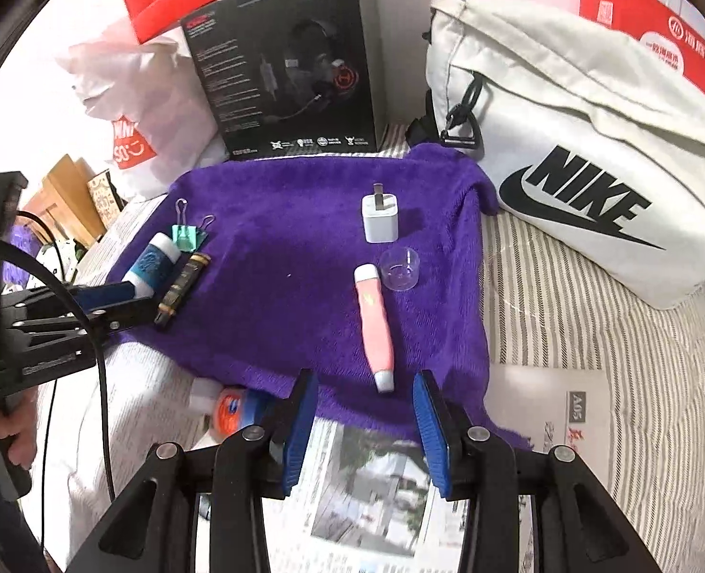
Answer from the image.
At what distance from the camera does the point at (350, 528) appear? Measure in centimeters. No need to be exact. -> 12
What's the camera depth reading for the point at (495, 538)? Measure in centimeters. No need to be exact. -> 4
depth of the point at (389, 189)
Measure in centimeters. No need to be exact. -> 25
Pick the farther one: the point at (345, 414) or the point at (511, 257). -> point at (511, 257)
